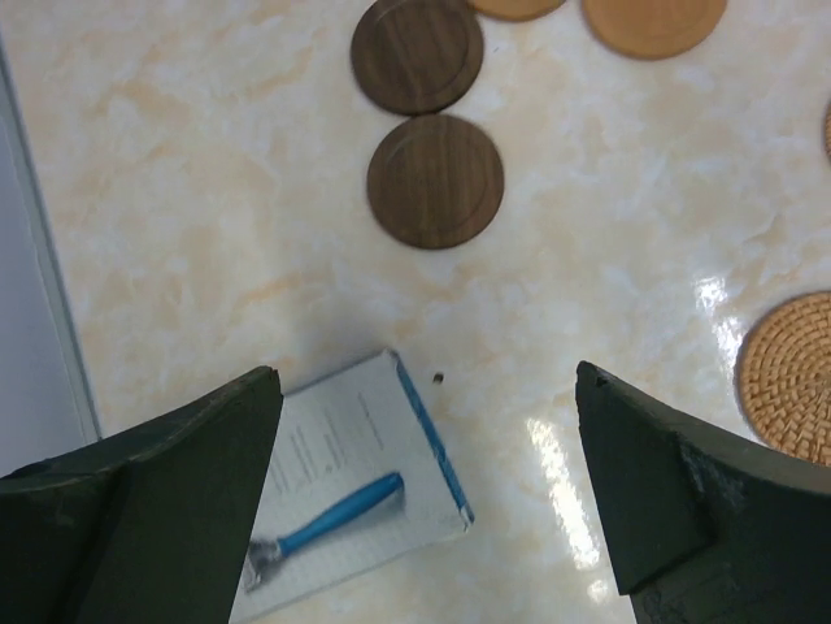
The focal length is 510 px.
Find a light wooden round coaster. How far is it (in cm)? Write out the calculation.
Pixel: (642, 29)
Opposite edges: (591, 29), (713, 29)
Apparent size = 713 - 591 = 122 px
Physical size ≈ 7.4 cm
Depth = focal length × physical size / apparent size = 510 × 7.4 / 122 = 30.9 cm
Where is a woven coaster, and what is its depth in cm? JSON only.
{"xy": [786, 351], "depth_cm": 29.7}
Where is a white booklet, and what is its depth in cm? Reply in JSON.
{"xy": [359, 425], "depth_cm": 29.8}
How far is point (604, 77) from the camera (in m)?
0.33
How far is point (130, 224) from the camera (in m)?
0.36
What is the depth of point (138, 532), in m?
0.08
